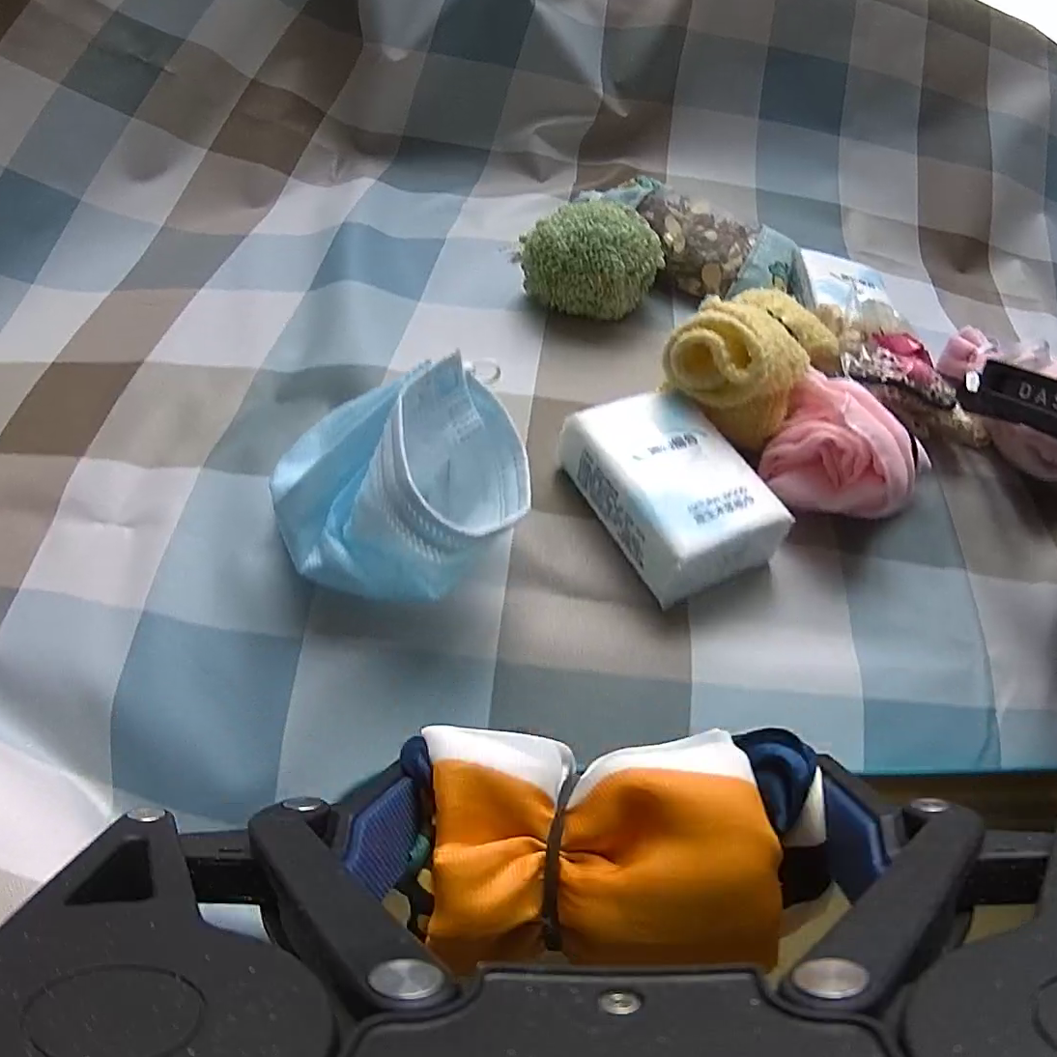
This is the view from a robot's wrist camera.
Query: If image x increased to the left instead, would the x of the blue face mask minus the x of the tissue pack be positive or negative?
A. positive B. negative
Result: A
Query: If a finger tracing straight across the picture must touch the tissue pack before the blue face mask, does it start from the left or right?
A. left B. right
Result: B
